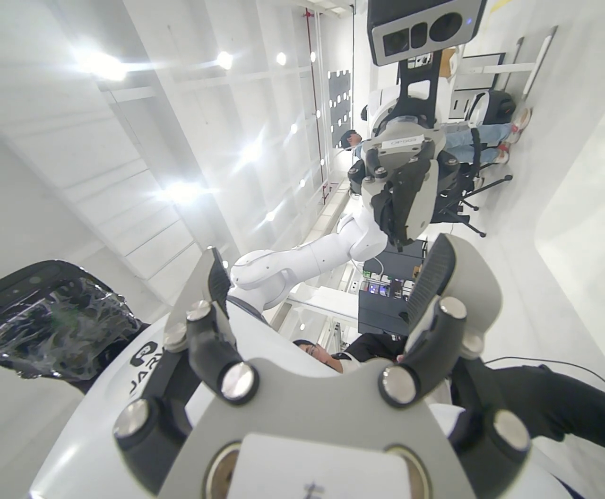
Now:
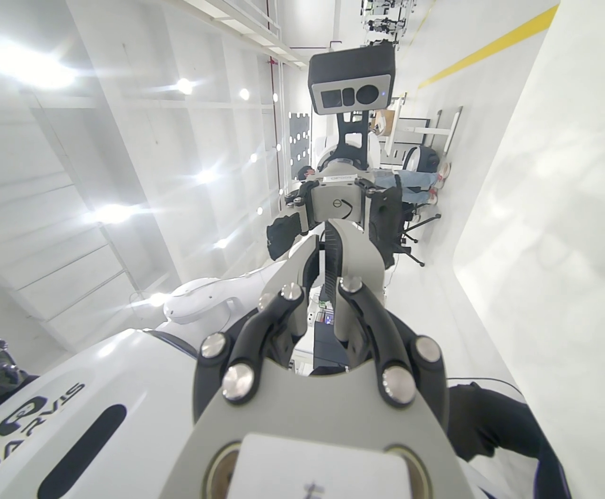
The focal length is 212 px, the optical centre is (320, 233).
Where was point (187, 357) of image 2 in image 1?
[254, 319]
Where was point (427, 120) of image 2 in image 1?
[501, 54]
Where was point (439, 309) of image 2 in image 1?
[501, 284]
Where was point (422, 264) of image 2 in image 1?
[483, 235]
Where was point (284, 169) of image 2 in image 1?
[324, 137]
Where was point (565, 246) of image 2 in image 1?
out of view
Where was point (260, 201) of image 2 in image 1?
[302, 173]
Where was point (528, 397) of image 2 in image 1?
out of view
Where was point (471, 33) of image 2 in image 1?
out of view
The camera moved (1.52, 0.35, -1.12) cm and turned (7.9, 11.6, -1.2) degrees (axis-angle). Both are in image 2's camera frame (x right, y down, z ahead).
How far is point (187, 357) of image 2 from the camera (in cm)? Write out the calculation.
Same point in image 1: (254, 319)
Lens distortion: small
With the camera's turn undone = (254, 319) rotated by (-7.9, -11.6, 1.2) degrees = (193, 364)
Disparity in y = 364 - 357 = 7 px, too small to triangulate
Depth: about 33.9 cm
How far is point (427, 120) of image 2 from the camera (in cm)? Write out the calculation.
Same point in image 1: (501, 54)
Lens distortion: small
With the camera's turn undone = (501, 54) rotated by (-7.9, -11.6, 1.2) degrees = (428, 120)
Disparity in x = 428 - 427 = 1 px, too small to triangulate
Depth: about 304.4 cm
